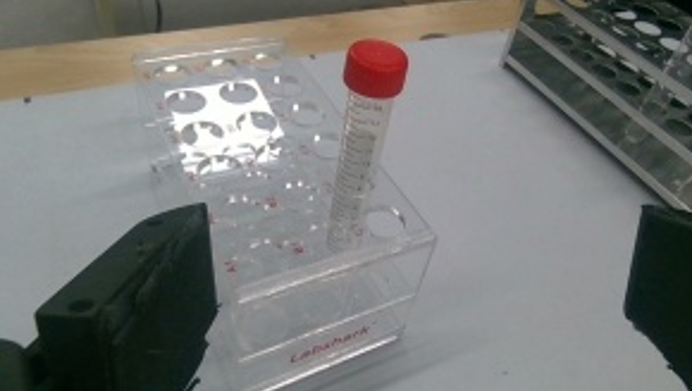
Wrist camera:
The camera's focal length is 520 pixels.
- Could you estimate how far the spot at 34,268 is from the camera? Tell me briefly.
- Roughly 25cm.
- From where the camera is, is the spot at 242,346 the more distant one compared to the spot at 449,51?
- No.
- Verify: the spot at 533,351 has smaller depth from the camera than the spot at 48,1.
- Yes.
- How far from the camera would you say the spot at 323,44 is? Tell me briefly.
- It's roughly 48cm from the lens.
